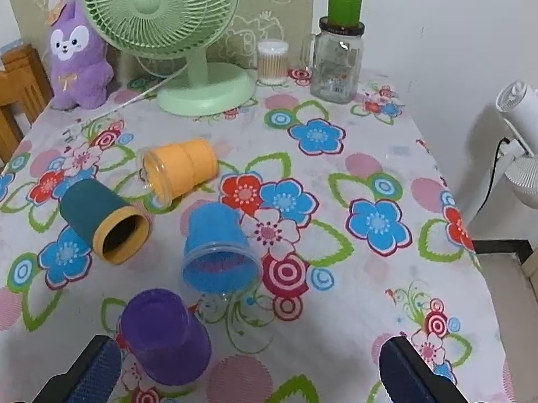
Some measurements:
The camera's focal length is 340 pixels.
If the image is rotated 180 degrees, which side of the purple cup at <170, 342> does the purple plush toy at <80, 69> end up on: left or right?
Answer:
Right.
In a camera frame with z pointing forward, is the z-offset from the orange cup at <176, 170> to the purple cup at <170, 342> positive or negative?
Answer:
Negative.
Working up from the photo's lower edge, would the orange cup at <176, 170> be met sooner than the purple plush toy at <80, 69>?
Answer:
Yes.
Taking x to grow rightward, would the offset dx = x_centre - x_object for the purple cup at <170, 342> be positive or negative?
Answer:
Positive.
